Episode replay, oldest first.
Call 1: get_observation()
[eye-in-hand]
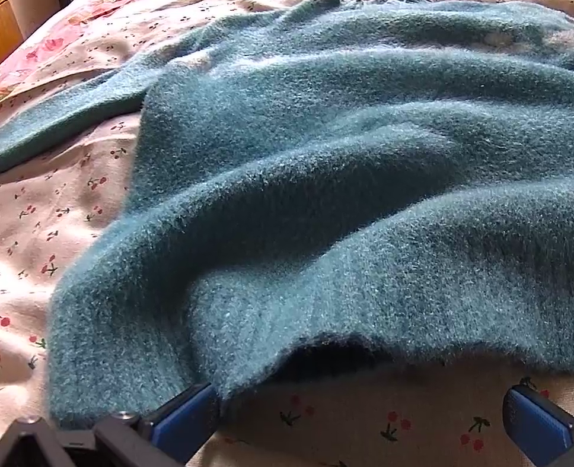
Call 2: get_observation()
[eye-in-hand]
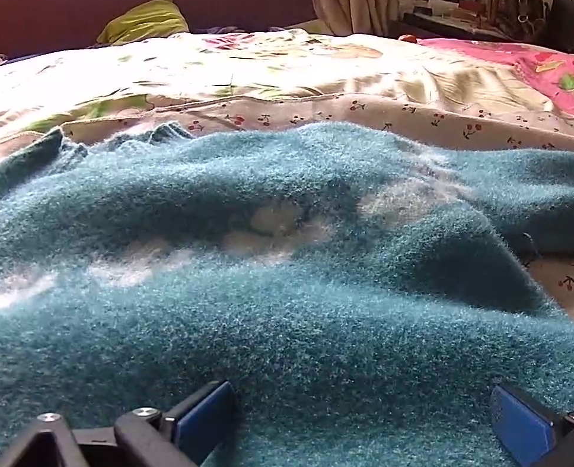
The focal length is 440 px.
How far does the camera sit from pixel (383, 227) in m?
0.220
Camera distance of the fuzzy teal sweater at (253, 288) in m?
0.180
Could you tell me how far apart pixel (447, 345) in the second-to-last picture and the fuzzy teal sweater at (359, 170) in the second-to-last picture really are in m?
0.116
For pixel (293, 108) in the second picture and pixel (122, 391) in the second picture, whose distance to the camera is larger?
pixel (293, 108) in the second picture
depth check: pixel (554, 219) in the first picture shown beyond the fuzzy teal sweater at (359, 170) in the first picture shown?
Nope
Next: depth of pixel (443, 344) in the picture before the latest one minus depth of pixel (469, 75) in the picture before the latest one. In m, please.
-0.168
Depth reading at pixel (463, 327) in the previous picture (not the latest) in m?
0.136
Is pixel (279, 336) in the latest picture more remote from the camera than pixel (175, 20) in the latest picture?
Nope
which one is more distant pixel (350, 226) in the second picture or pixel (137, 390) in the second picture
pixel (350, 226) in the second picture
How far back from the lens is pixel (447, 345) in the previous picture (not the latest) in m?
0.131
